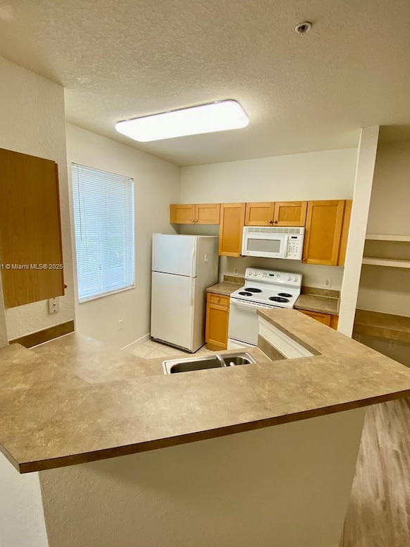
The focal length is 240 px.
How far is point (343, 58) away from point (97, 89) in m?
1.51

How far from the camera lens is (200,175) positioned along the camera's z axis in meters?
3.77

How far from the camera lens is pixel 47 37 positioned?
1.15 meters

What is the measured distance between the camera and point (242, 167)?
347 centimetres

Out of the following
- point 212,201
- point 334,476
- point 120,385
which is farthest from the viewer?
point 212,201

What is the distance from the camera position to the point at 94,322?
281 cm

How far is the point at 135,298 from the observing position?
340 centimetres

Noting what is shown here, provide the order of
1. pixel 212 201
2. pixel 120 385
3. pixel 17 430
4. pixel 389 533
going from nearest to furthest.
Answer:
1. pixel 17 430
2. pixel 120 385
3. pixel 389 533
4. pixel 212 201

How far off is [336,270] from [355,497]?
7.11ft

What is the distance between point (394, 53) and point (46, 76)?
197cm

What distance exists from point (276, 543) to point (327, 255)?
2.45 metres

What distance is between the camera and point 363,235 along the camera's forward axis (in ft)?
7.63

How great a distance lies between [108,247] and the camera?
2.90 m

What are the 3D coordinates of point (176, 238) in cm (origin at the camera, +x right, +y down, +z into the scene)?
(-38, -47, 325)

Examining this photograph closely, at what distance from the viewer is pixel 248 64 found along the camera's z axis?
1336 millimetres

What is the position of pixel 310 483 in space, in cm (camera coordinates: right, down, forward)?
(47, 93, 112)

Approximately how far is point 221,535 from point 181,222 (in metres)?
3.35

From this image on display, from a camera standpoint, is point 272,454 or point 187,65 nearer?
point 272,454

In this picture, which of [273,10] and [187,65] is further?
[187,65]

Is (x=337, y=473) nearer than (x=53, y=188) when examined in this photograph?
Yes

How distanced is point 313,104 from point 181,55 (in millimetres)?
1059

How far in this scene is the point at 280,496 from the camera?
3.57ft

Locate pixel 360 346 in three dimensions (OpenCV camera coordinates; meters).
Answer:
(0.78, 0.37, 1.27)
